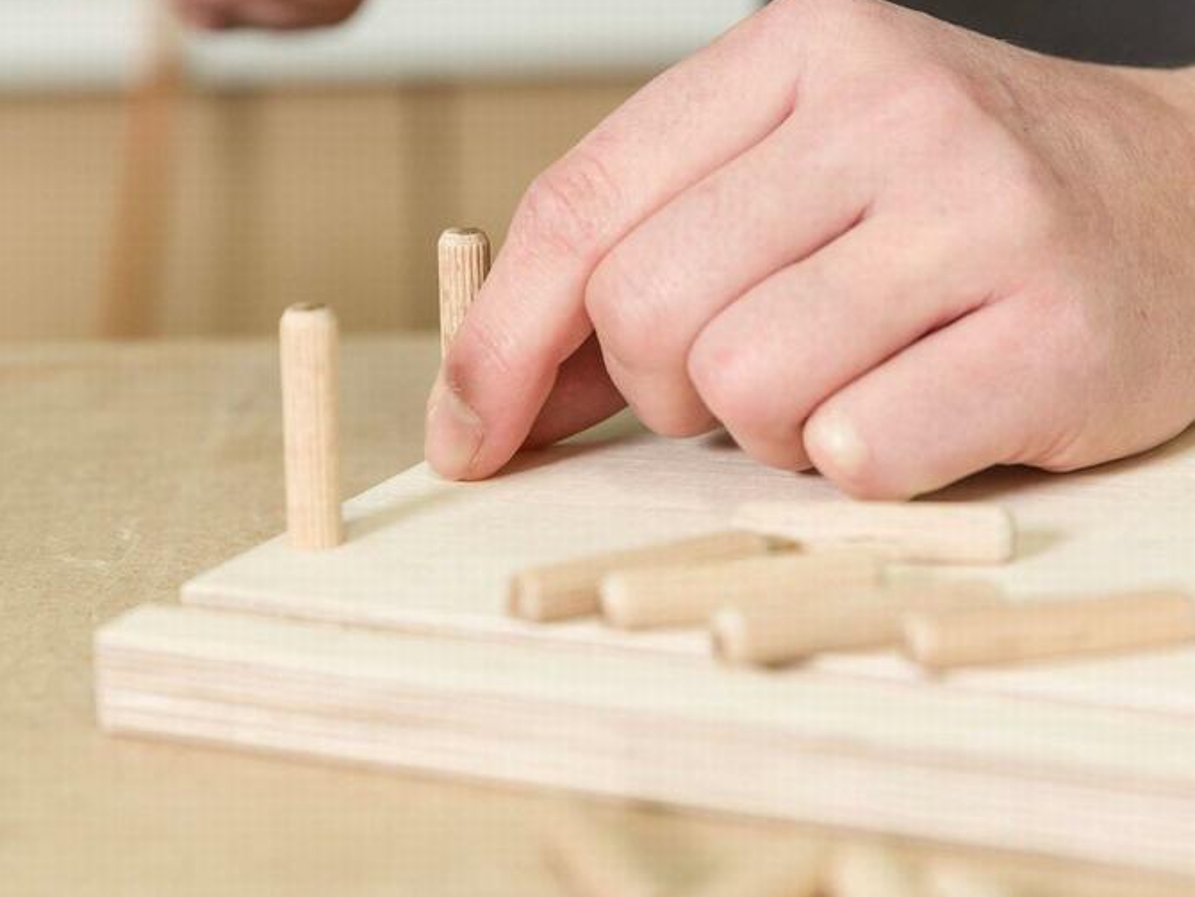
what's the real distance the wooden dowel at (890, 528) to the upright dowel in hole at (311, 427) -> 79 millimeters
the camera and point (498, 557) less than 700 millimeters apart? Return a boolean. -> True
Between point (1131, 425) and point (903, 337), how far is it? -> 42 millimeters
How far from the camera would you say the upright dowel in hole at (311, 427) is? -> 393 millimeters
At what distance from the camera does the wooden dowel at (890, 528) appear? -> 383 millimeters
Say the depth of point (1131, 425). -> 416 millimeters
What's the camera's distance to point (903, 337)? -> 398 millimeters
